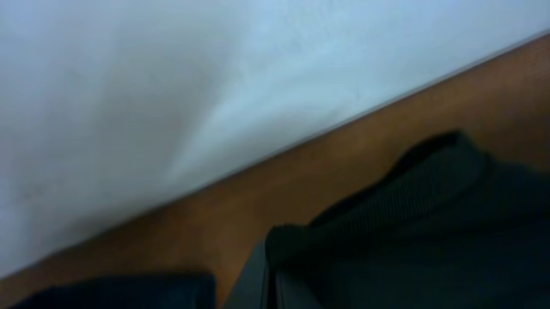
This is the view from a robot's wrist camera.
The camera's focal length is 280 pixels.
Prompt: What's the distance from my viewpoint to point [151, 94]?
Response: about 155 mm

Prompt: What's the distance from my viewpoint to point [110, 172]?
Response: about 216 mm

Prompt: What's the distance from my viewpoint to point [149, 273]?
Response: about 283 mm

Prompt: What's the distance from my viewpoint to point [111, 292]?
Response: about 276 mm

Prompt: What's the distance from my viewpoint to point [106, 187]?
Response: about 235 mm

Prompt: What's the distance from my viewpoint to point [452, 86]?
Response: about 219 mm

